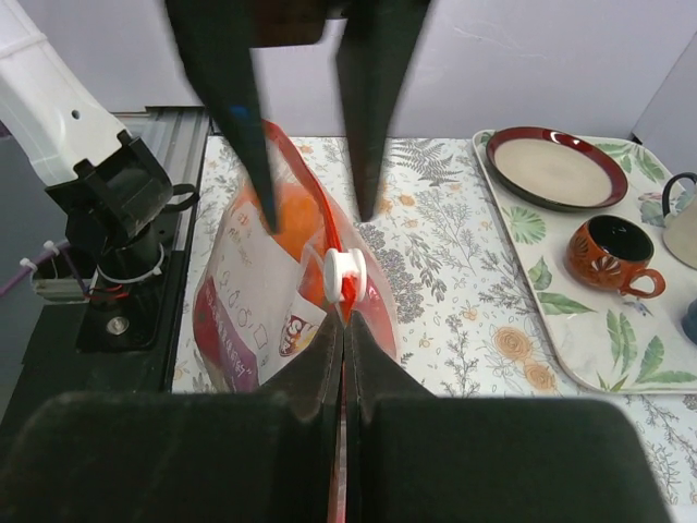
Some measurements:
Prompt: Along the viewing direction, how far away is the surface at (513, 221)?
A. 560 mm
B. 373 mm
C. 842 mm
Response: A.

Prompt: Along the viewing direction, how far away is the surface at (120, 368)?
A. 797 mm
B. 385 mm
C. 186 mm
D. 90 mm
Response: B.

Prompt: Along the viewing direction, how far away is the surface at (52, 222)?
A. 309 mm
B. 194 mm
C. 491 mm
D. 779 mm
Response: C.

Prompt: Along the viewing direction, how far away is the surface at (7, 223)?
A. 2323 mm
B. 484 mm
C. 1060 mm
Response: B.

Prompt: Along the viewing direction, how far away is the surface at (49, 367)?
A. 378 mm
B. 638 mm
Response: A.

